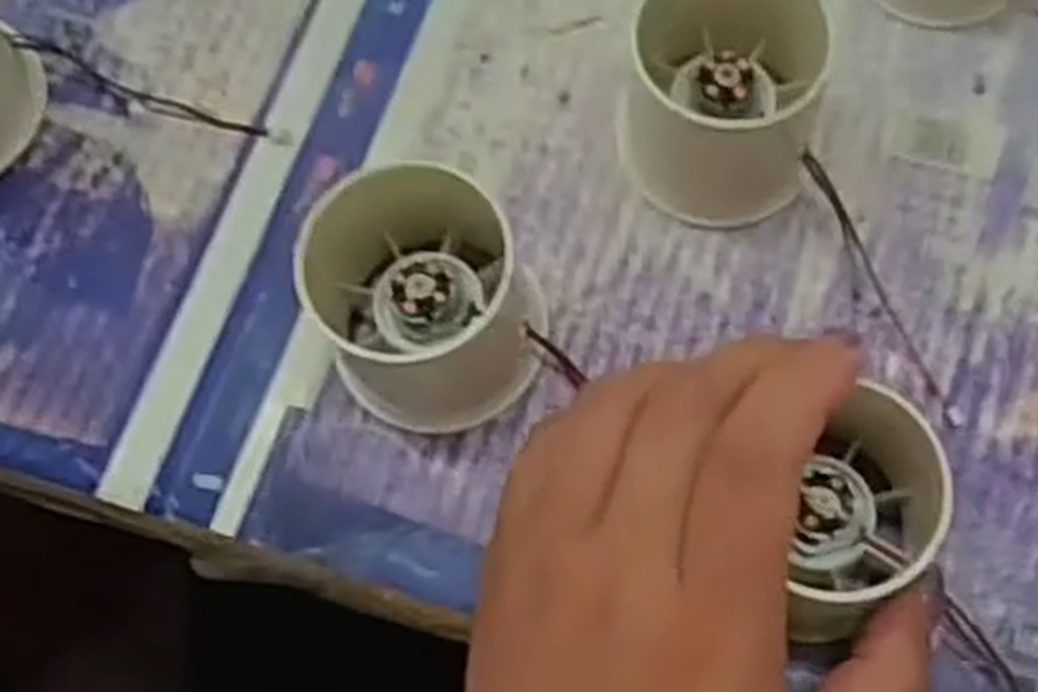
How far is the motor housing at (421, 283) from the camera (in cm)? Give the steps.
Endpoints: (421, 162), (421, 435)
Real span ≈ 6.9 cm
Apparent span = 435 − 162 = 273 px
Focal length ≈ 1210 px
Depth = focal length × real span / apparent span = 1210 × 6.9 / 273 = 30.6 cm
